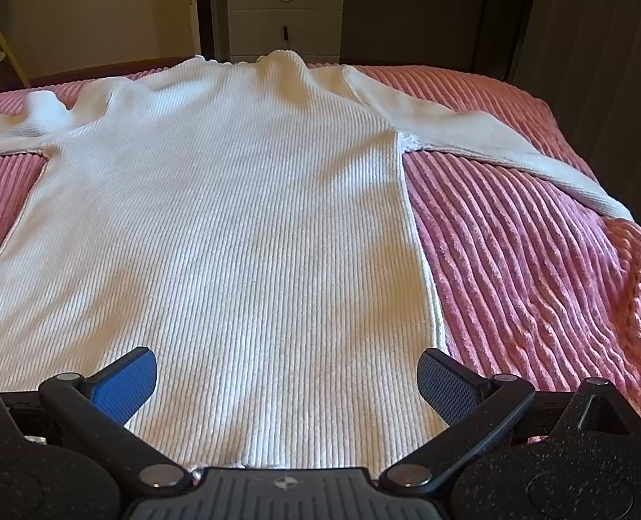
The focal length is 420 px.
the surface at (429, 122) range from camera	459 mm
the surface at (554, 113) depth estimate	1275 mm
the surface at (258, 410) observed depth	238 mm
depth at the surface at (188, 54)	1736 mm
